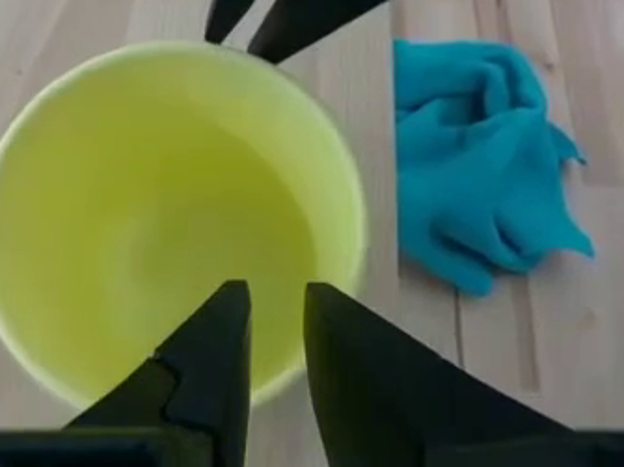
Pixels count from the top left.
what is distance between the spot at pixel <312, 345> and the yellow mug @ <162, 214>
3.7 inches
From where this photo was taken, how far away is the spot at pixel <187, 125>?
6.1 inches
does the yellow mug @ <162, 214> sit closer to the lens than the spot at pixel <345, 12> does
no
